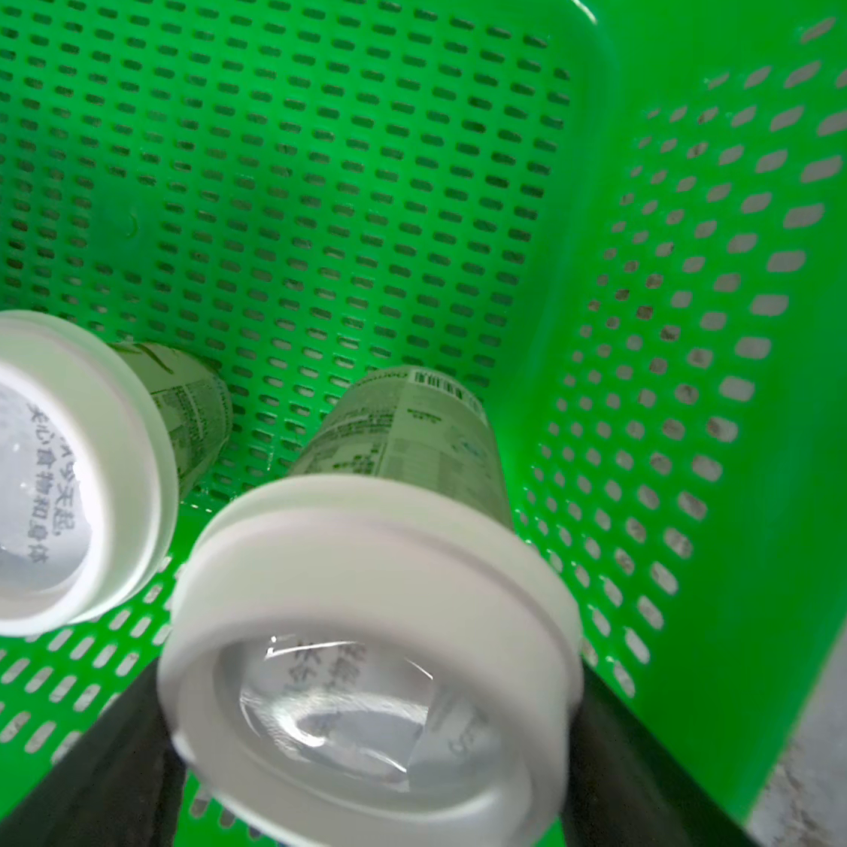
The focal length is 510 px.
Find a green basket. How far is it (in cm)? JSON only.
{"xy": [658, 186], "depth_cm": 13.0}
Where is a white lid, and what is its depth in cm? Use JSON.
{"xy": [367, 575], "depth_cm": 6.5}
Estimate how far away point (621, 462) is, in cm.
12.3
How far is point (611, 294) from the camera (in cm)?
14.1
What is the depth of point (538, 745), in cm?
6.5
